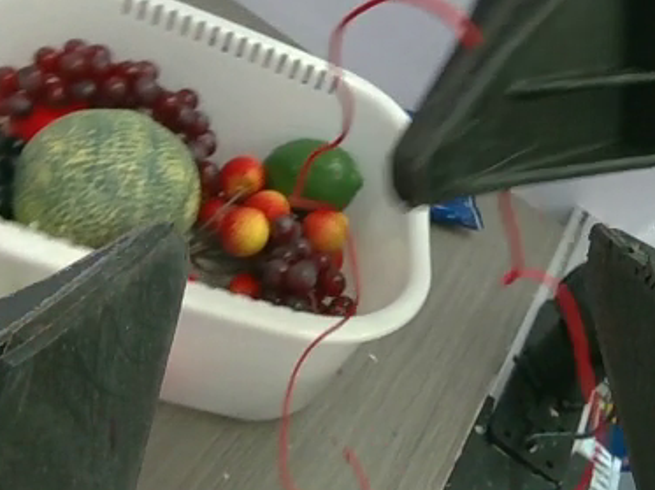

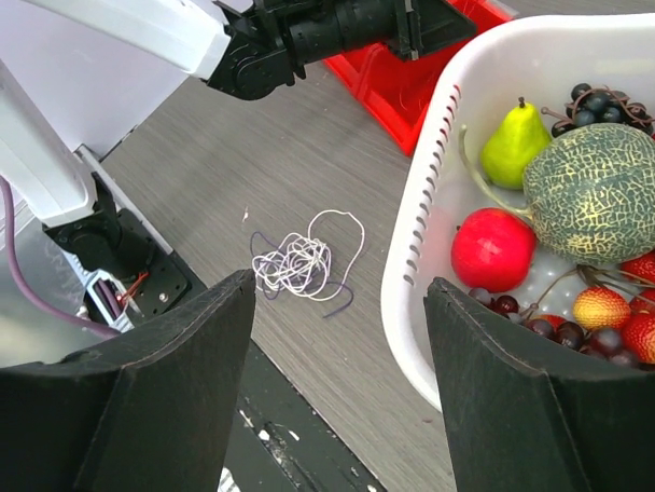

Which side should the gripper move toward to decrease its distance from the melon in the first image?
left
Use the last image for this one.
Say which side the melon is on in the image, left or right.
right
